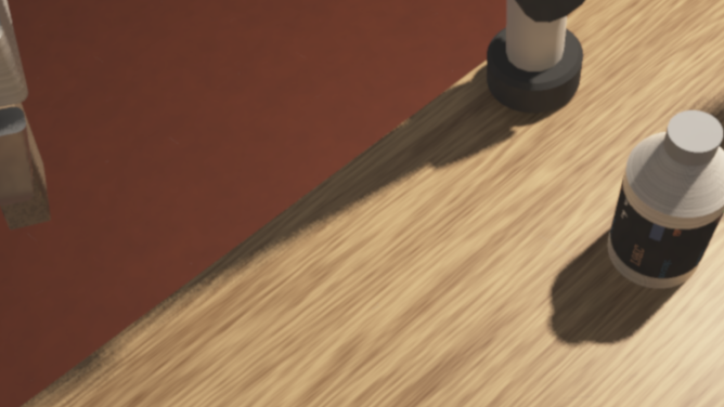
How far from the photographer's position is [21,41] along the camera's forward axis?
6.682 feet

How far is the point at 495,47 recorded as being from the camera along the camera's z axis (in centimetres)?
60.8

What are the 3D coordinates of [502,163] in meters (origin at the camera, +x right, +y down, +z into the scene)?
(0.110, -0.031, 0.587)

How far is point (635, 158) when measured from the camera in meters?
0.454

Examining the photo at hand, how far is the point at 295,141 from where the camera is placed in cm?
171.4

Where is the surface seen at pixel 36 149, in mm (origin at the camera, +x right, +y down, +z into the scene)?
(-223, -37, 536)

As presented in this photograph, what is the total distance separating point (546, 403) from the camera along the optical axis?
47.9 centimetres

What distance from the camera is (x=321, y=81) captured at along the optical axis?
1.802 meters

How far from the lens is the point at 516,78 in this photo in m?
0.587

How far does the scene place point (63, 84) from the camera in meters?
1.924

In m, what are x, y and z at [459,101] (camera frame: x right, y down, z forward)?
(0.081, -0.085, 0.628)

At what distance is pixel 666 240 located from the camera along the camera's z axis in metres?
0.458
